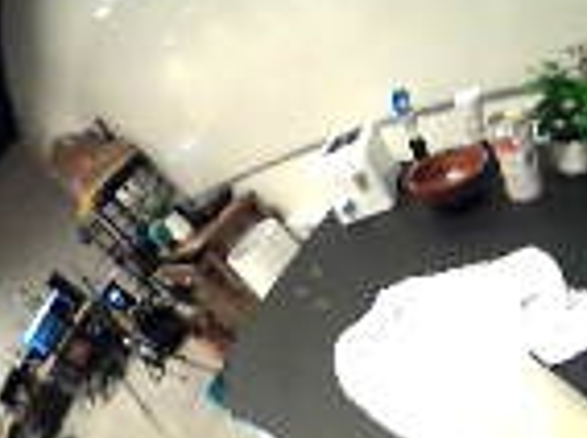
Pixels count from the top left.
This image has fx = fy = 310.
> the depth at the surface at [357, 382]? Reply in plain English.
Roughly 0.426 m from the viewpoint.
> How far from the camera would you say the surface at [481, 233] is? Reply in plain English.
I'd say 0.539 m.
> Let me know the depth of the surface at [175, 237]. Reply in plain English.
1.832 m, roughly.
> Find the depth of the surface at [245, 431]. Reply in plain English.
I'd estimate 1.490 m.
> the depth at the surface at [365, 179]? Reply in plain English.
Somewhere near 0.783 m.
> What is the Euclidean distance between the surface at [245, 431] and the surface at [357, 382]? Reply in plain English.
Around 1.441 m, point to point.
